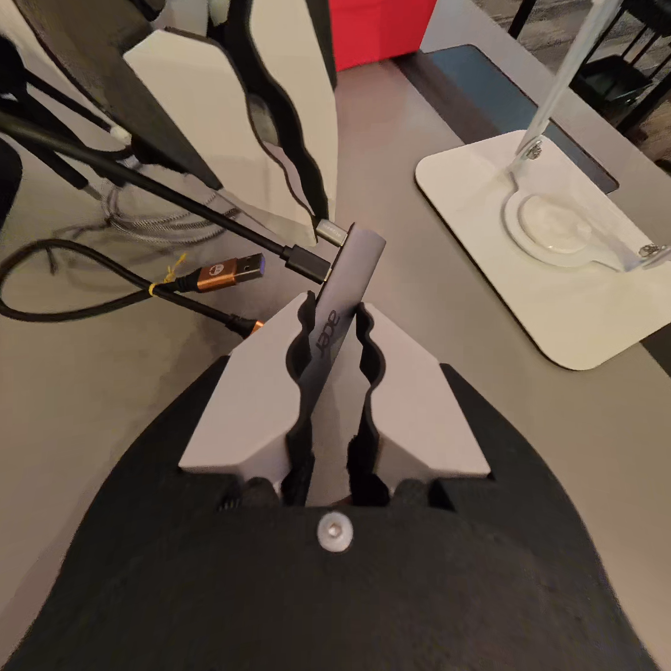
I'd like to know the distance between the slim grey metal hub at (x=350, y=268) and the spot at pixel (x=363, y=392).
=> Looks like 8.9 cm.
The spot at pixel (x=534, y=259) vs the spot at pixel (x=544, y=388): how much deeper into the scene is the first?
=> 3.4 cm.
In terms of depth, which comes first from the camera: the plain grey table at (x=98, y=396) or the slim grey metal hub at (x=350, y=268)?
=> The slim grey metal hub sits closer.
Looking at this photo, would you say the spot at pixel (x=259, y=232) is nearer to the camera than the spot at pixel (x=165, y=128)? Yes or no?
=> No
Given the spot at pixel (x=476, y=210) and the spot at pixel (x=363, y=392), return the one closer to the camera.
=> The nearer one is the spot at pixel (x=363, y=392).
